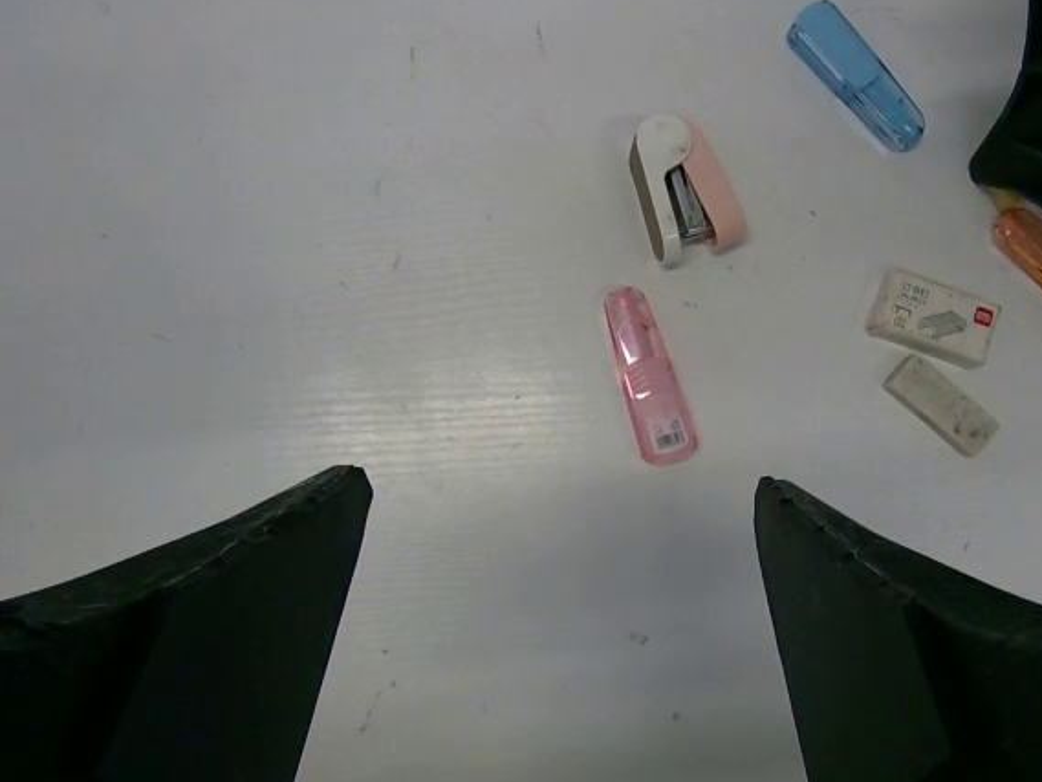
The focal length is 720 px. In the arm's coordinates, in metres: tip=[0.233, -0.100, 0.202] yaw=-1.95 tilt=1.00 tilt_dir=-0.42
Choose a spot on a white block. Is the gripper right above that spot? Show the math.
White block: at (912, 383)
Where the gripper would land: (550, 489)
Error right in the picture ≈ 0.171 m
Error up in the picture ≈ 0.051 m
Picture right, in the arm's axes = (cos(yaw), sin(yaw)) = (cos(-1.95), sin(-1.95)) = (-0.370, -0.929)
Picture up, in the arm's axes = (-sin(yaw), cos(yaw)) = (0.929, -0.370)
Move = error right · picture right + error up · picture up = 0.171 · (-0.370, -0.929) + 0.051 · (0.929, -0.370) = (-0.016, -0.178) m
Goal = tip + move = (0.233, -0.100) + (-0.016, -0.178) = (0.217, -0.278) m
Distance to move = √((-0.016)² + (-0.178)²) = 0.179 m
Lined up (within 0.02 m)? 0.179 ≥ 0.02, so no
